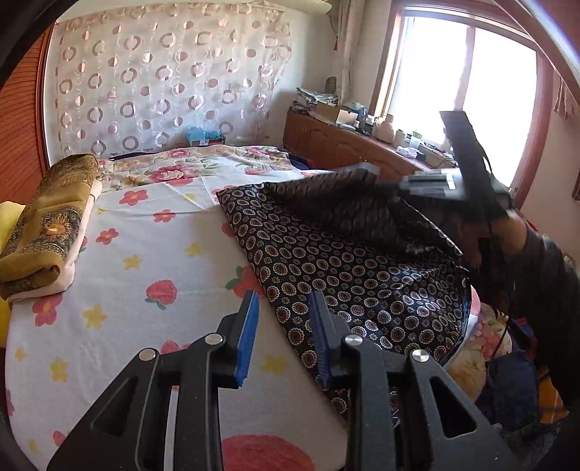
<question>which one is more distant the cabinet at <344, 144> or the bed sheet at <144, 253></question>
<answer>the cabinet</answer>
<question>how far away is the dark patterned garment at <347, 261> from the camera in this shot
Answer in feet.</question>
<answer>0.8 feet</answer>
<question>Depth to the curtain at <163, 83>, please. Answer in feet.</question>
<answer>4.3 feet</answer>
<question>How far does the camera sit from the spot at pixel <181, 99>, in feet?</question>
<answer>4.9 feet</answer>
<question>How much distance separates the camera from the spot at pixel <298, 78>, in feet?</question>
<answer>5.9 feet</answer>
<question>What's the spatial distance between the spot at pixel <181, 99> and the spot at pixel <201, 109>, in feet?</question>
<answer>0.7 feet</answer>
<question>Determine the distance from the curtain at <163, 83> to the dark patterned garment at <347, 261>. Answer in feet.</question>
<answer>6.6 feet</answer>
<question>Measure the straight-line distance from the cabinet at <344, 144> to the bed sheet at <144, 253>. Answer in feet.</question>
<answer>5.5 feet</answer>
